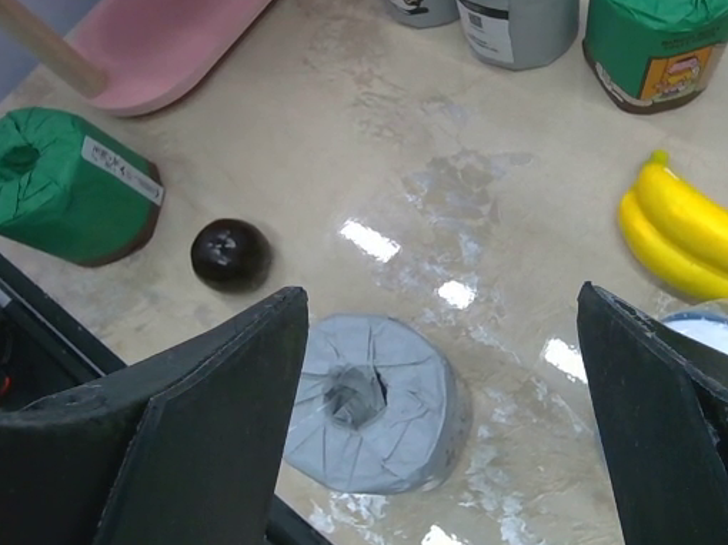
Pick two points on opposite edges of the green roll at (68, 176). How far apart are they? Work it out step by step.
Physical span ≈ 11.2 cm
Endpoints: (41, 249), (89, 123)
Span in pixels = sqrt((89 - 41)^2 + (249 - 123)^2) = 135 px
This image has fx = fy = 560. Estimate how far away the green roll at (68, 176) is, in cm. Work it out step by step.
Distance = focal length * physical span / span in pixels = 560 * 11.2 / 135 = 46.5 cm
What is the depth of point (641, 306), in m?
0.421
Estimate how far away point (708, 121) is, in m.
0.469
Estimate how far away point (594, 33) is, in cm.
46.0
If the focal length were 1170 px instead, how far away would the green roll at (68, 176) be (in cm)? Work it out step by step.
Distance = focal length * physical span / span in pixels = 1170 * 11.2 / 135 = 97.1 cm
